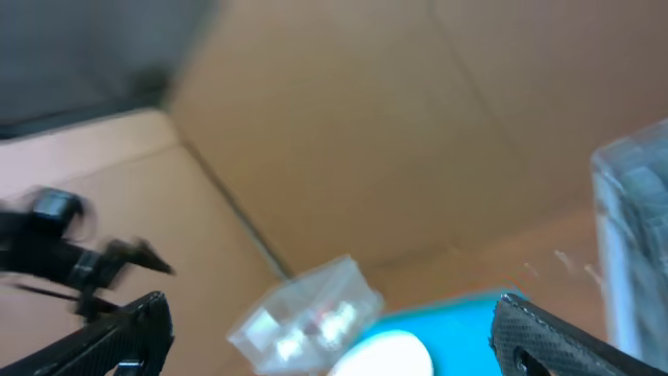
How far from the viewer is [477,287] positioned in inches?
21.65

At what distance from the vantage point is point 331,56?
67.0 centimetres

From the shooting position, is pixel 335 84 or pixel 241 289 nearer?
pixel 335 84

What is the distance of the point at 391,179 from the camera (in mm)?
721

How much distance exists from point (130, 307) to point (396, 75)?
0.61 meters

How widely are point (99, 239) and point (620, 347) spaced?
3.438ft

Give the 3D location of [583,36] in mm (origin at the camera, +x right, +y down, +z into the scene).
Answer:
(349, -207, 462)

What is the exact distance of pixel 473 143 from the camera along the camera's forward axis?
601 millimetres

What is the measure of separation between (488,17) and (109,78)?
7.514 ft

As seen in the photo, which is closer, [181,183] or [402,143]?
[402,143]

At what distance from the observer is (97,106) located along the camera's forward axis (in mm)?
2196

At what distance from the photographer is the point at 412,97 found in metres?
0.62

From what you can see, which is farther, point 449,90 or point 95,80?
point 95,80

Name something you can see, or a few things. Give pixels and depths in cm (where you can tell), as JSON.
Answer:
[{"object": "tub", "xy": [308, 313]}, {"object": "plate", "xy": [381, 357], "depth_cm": 50.8}, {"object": "teal tray", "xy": [464, 311], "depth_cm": 48.8}]

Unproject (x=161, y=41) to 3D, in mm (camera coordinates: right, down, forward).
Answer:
(-1020, -872, 2020)

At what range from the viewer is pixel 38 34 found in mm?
1783

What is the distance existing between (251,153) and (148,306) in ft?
2.82

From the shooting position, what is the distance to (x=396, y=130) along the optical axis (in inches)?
26.28
